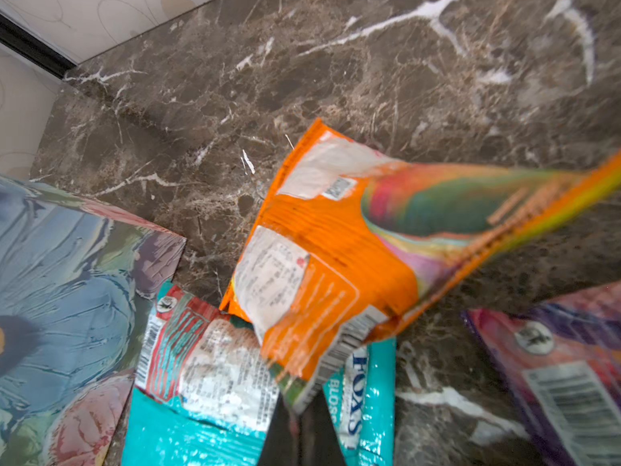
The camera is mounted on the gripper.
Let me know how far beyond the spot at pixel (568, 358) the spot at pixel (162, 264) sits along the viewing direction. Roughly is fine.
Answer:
5 in
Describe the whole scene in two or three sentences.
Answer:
An orange packet is in front of the camera, above a teal packet on a dark brown marble-patterned surface with white veins. A purple packet with a barcode is partly visible at the right edge, and a floral item with a large blue flower is on the left. The dark tips of a gripper show at the bottom of the view.
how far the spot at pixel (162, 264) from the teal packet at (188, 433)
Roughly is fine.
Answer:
5 in
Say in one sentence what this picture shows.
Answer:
It shows a gripper's view of orange, teal and purple packets on a brown marble-patterned surface, with a floral-patterned item to the left.
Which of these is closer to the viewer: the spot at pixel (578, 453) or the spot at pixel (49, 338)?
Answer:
the spot at pixel (578, 453)
